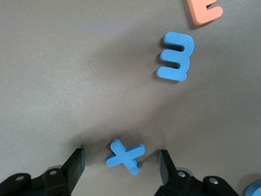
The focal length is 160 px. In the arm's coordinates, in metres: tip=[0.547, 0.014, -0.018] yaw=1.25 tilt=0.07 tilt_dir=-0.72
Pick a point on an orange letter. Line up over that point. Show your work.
Orange letter: pixel (204, 10)
Spot straight below the gripper: (121, 159)
Error right in the picture ≈ 0.070 m
Error up in the picture ≈ 0.135 m
Picture right, in the arm's axes = (cos(yaw), sin(yaw)) = (cos(1.25), sin(1.25)) = (0.315, 0.949)
Picture up, in the arm's axes = (-sin(yaw), cos(yaw)) = (-0.949, 0.315)
Move = error right × picture right + error up × picture up = 0.070 × (0.315, 0.949) + 0.135 × (-0.949, 0.315) = (-0.106, 0.109) m
New position = tip + move = (0.547, 0.014) + (-0.106, 0.109) = (0.441, 0.123) m
Distance to move = √((-0.106)² + 0.109²) = 0.152 m
Lined up before moving (within 0.02 m)? 0.152 ≥ 0.02, so no
